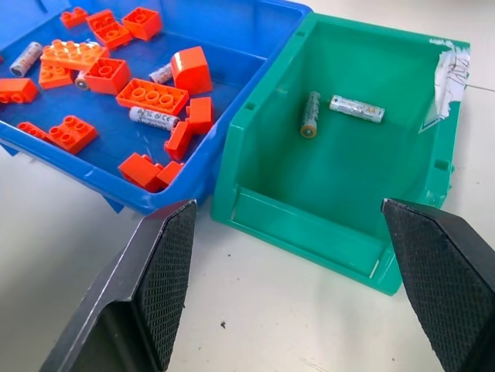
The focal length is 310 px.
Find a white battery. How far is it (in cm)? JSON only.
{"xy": [361, 110], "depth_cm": 28.7}
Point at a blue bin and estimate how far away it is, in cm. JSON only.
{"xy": [248, 25], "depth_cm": 31.6}
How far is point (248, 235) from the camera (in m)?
0.23
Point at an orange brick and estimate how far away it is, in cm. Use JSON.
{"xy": [67, 54], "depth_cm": 31.7}
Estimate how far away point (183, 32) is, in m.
0.36
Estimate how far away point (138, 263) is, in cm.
6.3
